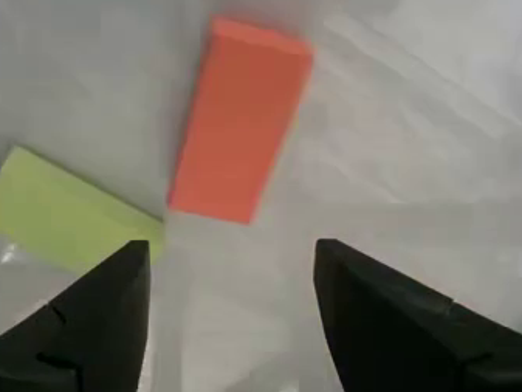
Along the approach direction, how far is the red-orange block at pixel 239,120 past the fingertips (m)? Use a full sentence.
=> Moving straight along its axis, the tool tip reaches the level of the red-orange block at pixel 239,120 after 0.054 m.
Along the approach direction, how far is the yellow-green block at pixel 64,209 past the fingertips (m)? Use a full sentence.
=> Moving straight along its axis, the tool tip reaches the level of the yellow-green block at pixel 64,209 after 0.065 m.
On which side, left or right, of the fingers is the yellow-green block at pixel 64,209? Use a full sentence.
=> The lateral correction needed for the yellow-green block at pixel 64,209 is to the left.
